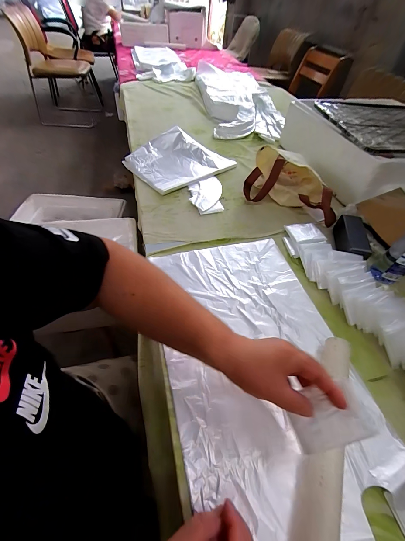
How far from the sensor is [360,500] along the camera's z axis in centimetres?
32.2

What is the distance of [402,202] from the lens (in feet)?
2.08

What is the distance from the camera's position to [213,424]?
14.46 inches

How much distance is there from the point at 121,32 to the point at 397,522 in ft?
9.24

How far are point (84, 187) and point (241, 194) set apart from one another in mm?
1534

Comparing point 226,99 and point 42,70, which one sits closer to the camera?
point 226,99

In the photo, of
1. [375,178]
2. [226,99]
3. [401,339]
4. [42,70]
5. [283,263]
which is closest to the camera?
[401,339]

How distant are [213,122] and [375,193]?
0.76 metres

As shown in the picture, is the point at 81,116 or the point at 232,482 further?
the point at 81,116

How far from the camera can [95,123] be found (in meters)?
2.22

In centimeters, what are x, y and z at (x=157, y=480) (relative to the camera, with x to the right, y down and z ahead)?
(-7.7, 36.1, 43.1)

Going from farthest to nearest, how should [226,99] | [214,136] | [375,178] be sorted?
[226,99] → [214,136] → [375,178]

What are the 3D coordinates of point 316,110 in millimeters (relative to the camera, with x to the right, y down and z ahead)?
(369, -516, 811)

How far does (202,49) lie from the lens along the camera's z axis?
1966 millimetres

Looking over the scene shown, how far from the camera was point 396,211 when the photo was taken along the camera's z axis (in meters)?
0.64

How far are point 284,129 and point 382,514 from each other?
1.12 m

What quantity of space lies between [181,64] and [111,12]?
0.91 meters

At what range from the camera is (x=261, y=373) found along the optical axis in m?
0.28

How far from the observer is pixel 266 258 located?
23.05 inches

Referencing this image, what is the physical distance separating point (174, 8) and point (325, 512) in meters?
2.63

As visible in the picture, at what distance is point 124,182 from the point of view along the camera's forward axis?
65.64 inches

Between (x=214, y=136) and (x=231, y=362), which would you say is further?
(x=214, y=136)

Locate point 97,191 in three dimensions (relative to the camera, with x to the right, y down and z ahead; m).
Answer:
(-0.757, -0.571, 1.809)
